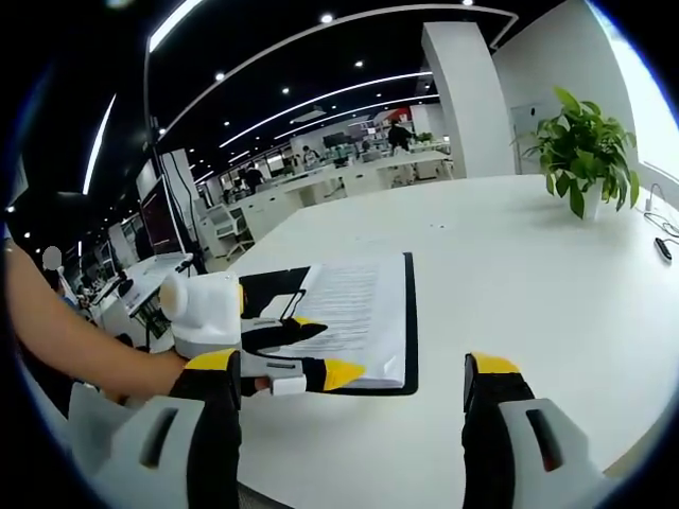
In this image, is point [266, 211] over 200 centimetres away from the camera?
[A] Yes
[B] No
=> A
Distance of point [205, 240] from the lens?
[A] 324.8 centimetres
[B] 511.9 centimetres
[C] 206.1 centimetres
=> A
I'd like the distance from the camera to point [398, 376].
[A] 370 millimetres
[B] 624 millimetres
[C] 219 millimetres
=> C
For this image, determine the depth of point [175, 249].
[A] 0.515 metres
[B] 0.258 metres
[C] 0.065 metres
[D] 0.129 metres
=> A
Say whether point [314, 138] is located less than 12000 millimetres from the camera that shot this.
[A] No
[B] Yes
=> B
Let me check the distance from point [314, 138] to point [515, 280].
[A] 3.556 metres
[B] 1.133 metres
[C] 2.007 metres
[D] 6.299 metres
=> D
